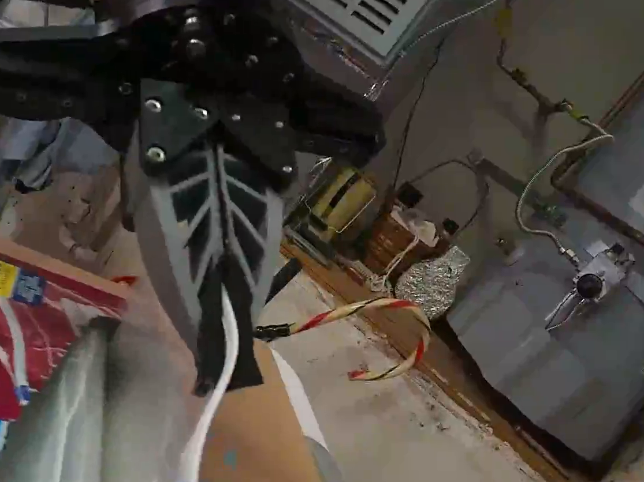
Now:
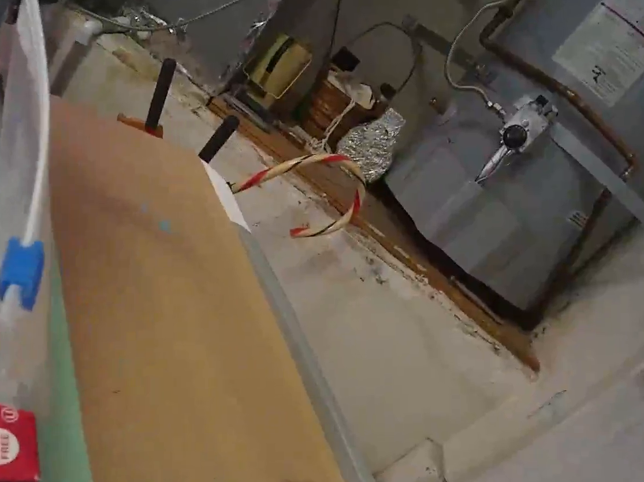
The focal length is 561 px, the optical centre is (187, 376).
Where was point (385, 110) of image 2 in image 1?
[449, 247]
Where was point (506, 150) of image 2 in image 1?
[578, 298]
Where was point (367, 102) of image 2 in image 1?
[431, 239]
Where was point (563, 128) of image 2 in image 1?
[639, 277]
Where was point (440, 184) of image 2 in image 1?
[507, 330]
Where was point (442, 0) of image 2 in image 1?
[508, 135]
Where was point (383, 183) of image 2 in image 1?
[445, 321]
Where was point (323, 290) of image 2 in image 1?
[379, 432]
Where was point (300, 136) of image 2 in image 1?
[361, 271]
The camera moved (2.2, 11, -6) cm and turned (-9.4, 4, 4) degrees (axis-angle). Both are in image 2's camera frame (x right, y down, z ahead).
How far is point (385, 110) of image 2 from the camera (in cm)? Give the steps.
In image 1: (449, 247)
Lens distortion: too large to triangulate
Depth by eye ≈ 158.9 cm
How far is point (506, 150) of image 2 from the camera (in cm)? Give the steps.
In image 1: (578, 298)
Lens distortion: too large to triangulate
Depth by eye ≈ 125.2 cm
